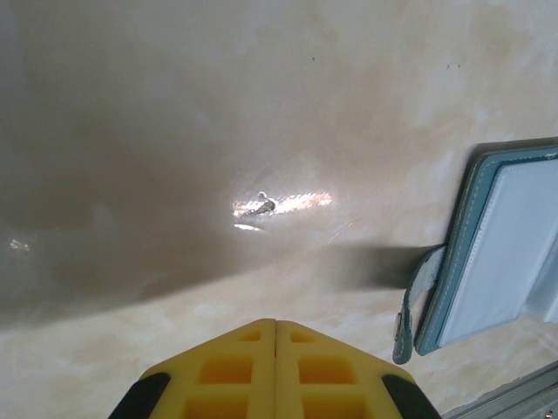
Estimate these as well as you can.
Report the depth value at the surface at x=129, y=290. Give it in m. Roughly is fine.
0.10
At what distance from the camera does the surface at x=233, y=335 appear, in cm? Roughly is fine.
8
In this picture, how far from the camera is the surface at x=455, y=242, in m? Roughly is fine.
0.14
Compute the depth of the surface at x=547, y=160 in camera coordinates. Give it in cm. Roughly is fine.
14
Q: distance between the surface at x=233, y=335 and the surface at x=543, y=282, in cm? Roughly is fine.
18
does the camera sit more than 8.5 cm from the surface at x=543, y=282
Yes
